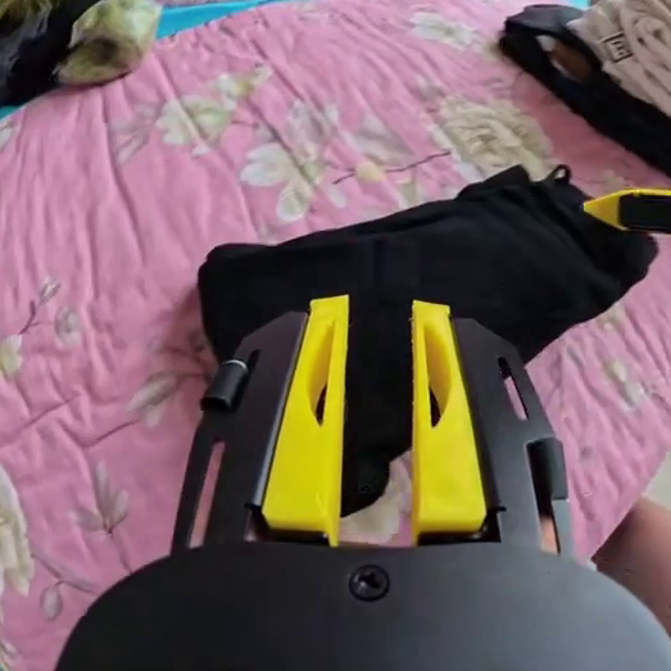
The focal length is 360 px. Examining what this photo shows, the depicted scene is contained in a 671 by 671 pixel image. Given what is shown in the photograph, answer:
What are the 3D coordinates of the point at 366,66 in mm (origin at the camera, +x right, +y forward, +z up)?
(30, 374, 338)

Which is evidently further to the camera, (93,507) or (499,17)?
(499,17)

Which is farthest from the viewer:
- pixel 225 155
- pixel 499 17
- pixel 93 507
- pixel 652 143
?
pixel 499 17

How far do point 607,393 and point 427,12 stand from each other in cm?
63.3

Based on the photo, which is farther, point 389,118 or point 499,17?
point 499,17

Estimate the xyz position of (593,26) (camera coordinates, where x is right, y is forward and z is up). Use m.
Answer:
(0.369, 0.310, 0.451)

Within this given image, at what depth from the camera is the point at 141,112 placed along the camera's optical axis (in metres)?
0.33

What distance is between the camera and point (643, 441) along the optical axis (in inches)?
10.88

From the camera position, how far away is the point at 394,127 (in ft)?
1.18

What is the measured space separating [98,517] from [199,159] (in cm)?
32.5

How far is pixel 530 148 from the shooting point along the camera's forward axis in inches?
14.50

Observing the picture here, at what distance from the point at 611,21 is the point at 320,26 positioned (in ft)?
1.44

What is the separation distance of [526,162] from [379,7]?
0.37 m

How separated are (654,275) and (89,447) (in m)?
0.62

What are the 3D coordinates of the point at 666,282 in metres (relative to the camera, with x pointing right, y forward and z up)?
(0.416, 0.329, 0.057)

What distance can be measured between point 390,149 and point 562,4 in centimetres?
87.2

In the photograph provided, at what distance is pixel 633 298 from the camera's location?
319 millimetres

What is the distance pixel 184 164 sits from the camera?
313mm

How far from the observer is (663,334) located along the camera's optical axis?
0.31 meters

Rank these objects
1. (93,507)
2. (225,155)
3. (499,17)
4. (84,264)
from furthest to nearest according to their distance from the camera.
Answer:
(499,17) → (225,155) → (84,264) → (93,507)

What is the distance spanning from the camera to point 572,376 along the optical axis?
0.29 metres

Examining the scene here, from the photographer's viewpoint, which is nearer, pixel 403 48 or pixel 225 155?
pixel 225 155

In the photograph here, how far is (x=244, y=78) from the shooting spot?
0.35 metres
